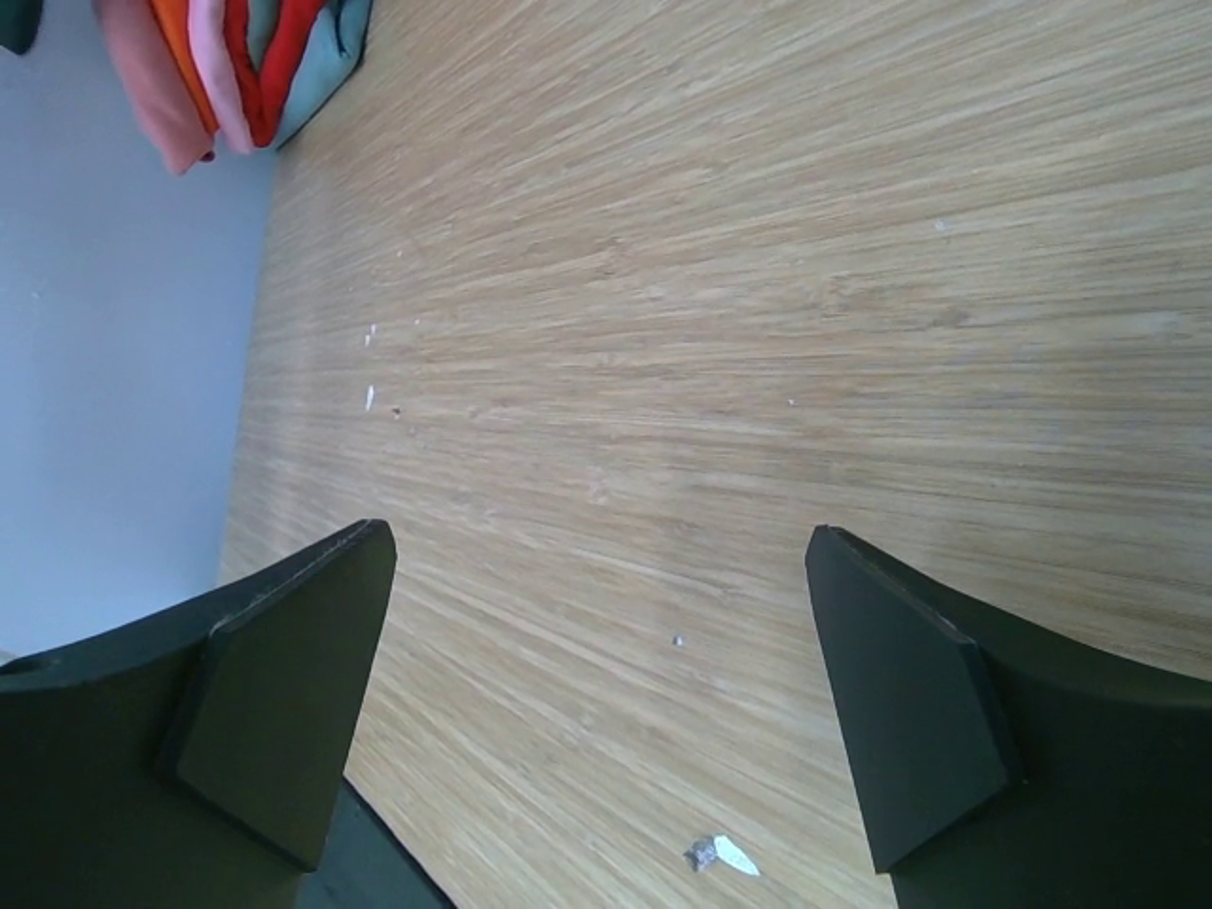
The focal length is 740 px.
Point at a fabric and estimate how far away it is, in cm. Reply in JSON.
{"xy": [144, 65], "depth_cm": 54.4}
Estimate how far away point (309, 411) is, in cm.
55.2
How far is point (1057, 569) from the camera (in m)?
0.152
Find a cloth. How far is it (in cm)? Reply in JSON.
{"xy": [338, 33], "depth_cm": 53.6}
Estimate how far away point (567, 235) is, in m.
0.308
